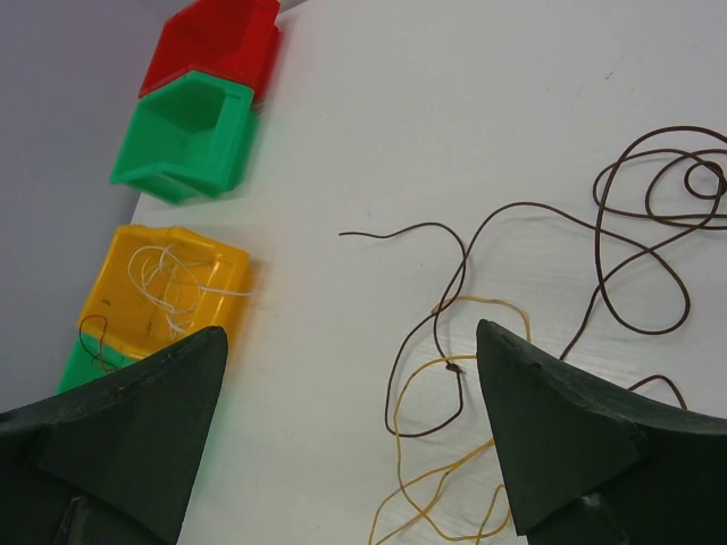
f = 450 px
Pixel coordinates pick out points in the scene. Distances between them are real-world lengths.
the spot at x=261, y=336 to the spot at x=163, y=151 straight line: 33.6cm
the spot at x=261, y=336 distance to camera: 40.5cm
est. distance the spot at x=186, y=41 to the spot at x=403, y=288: 50.2cm
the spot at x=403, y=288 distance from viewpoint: 32.1cm
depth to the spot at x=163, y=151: 59.0cm
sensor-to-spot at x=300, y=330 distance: 37.6cm
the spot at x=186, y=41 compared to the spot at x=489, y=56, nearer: the spot at x=489, y=56
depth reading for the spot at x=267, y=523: 33.6cm
